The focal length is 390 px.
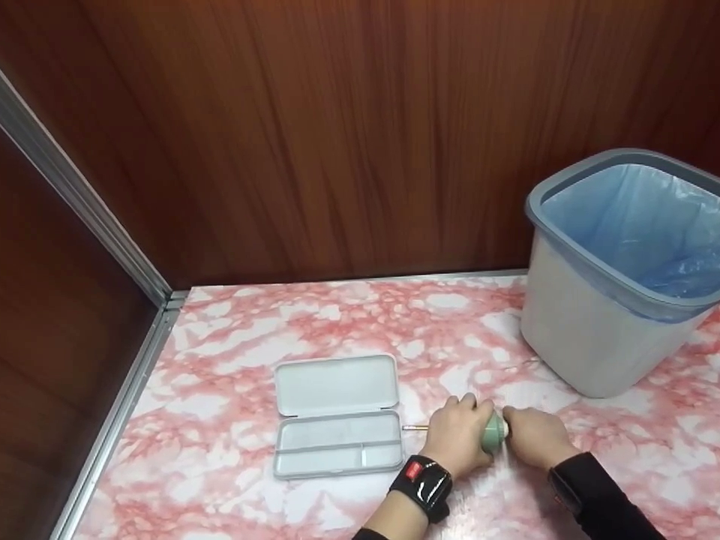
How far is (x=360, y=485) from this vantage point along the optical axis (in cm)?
59.1

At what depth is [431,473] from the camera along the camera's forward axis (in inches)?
18.61

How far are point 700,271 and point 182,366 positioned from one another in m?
0.858

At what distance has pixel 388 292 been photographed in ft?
2.720

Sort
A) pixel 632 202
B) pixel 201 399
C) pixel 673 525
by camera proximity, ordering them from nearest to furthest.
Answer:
pixel 673 525
pixel 632 202
pixel 201 399

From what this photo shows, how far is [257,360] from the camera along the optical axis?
2.496 feet

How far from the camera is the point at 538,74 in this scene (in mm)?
560

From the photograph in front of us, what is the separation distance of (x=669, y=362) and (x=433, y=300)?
16.66 inches

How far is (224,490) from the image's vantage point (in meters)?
0.616

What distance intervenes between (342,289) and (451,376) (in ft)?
0.980

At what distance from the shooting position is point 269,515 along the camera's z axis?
58.0 cm

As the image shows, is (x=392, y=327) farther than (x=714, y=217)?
Yes

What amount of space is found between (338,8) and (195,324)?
0.641 meters

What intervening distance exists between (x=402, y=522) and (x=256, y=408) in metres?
0.352

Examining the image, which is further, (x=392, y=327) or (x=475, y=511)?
(x=392, y=327)

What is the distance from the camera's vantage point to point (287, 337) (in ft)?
2.599

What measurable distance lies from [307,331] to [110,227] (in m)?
0.423

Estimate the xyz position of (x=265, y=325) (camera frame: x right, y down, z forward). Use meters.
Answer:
(-0.192, 0.113, 0.821)

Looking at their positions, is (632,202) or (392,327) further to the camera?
(392,327)

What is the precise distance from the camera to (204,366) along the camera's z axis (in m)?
0.772

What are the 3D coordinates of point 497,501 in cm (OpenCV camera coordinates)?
(19.5, 32.8, 54.3)

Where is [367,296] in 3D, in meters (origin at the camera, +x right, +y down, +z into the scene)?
(0.017, 0.057, 0.831)

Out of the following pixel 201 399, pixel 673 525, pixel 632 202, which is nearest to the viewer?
pixel 673 525
